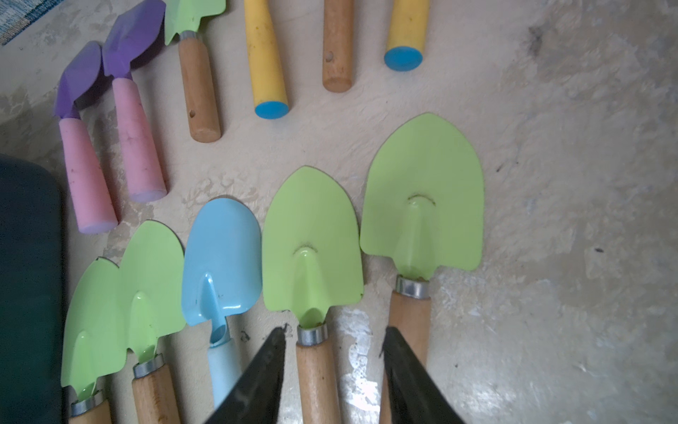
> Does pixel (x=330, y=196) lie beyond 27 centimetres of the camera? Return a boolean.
false
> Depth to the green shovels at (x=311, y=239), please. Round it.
17 centimetres
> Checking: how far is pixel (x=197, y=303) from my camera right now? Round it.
17 centimetres
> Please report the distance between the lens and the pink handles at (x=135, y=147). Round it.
20 centimetres
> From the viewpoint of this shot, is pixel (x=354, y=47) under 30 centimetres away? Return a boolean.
true
